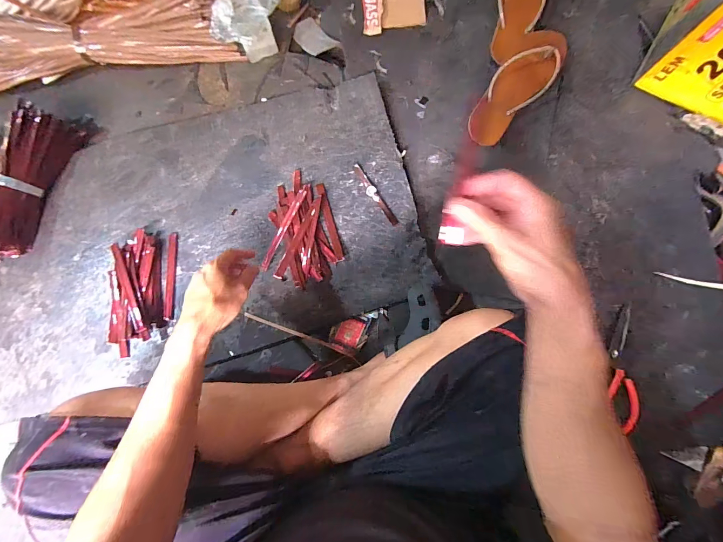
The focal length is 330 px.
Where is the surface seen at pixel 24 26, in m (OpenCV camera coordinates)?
(-0.620, -0.449, 0.602)

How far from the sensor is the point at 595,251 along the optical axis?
581 millimetres

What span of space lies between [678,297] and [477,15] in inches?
24.45

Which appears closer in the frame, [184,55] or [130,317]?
[130,317]

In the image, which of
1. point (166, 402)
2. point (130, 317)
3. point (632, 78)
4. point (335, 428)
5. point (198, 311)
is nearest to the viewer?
point (166, 402)

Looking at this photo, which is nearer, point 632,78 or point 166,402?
point 166,402

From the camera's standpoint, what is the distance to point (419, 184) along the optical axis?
0.583 m

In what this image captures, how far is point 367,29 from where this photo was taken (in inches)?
24.90

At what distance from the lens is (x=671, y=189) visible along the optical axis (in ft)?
1.867

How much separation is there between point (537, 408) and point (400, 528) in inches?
6.96

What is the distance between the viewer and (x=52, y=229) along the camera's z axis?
0.556 metres

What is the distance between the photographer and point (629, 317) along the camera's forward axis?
0.554 metres

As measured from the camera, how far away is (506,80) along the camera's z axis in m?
0.577

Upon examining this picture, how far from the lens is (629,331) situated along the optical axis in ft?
1.820

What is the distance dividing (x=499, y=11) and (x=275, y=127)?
0.465 meters

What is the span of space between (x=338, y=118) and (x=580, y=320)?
491mm

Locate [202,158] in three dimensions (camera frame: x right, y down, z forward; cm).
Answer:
(-28.1, -19.9, 57.8)

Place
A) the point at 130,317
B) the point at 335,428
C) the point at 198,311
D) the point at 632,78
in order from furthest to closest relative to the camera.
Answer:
the point at 632,78
the point at 130,317
the point at 335,428
the point at 198,311

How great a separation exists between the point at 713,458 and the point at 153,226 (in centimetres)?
97.8

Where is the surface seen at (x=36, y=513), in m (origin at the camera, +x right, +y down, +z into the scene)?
(-0.318, 0.237, 0.320)

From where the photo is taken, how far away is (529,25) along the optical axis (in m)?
0.592

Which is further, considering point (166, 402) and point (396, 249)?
point (396, 249)

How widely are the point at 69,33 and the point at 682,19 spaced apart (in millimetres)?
1070
